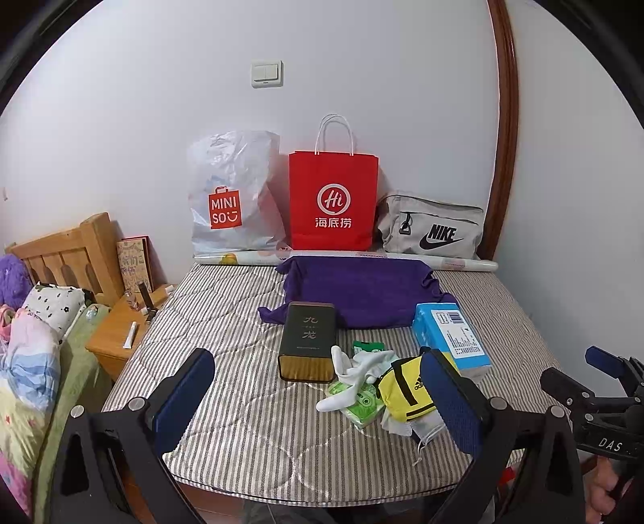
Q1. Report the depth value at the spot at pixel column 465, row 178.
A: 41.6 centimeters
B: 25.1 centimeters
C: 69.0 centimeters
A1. C

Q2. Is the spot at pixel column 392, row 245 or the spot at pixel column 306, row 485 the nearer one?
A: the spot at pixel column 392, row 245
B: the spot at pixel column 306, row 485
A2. B

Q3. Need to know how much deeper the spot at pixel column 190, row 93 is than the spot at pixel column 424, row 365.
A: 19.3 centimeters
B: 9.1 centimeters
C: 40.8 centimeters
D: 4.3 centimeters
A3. C

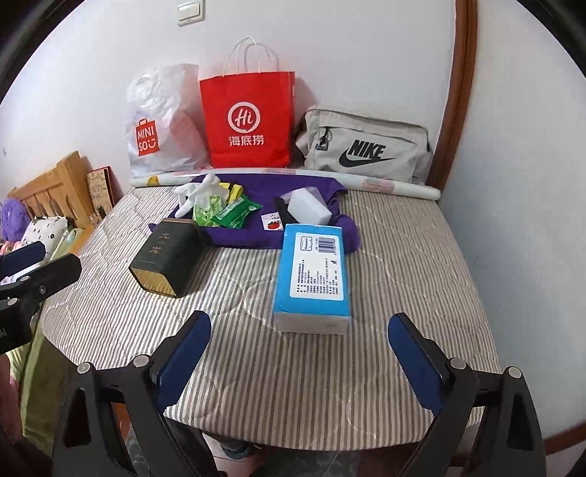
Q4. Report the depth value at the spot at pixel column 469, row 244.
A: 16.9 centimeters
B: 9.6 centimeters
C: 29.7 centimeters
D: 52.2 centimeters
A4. D

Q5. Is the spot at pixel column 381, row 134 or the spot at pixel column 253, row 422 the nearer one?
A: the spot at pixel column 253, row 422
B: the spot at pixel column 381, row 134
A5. A

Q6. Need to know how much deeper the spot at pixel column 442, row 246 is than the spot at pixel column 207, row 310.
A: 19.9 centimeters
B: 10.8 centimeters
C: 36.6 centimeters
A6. B

